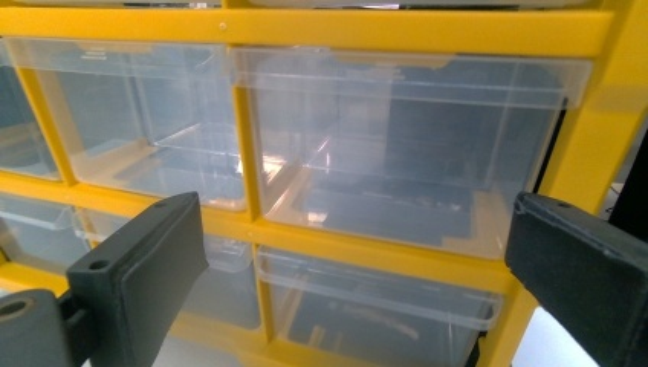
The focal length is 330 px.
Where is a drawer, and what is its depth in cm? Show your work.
Pixel: (401, 139)
Edges: (256, 146), (541, 159)
Span in the image = √((541 − 256)² + (159 − 146)²) = 285 px
Real span ≈ 11.2 cm
Depth = focal length × real span / span in the image = 330 × 11.2 / 285 = 13.0 cm
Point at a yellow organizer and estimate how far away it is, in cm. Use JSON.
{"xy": [595, 31], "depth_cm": 9.0}
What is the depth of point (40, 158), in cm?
19.4
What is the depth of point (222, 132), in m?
0.149
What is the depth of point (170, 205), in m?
0.083
